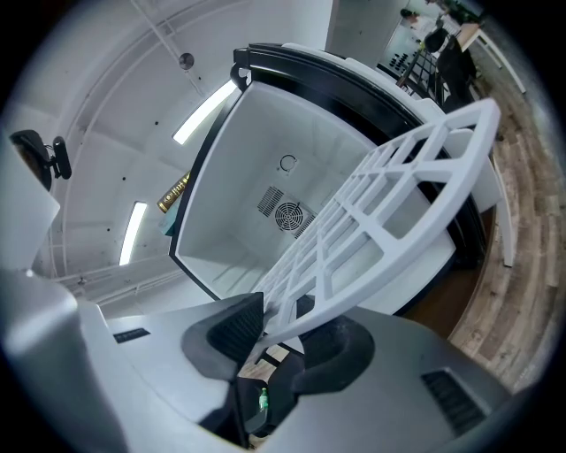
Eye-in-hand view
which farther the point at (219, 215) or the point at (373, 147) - The point at (219, 215)
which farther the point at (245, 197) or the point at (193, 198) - The point at (245, 197)
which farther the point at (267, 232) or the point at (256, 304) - The point at (267, 232)
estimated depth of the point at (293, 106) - 144 mm
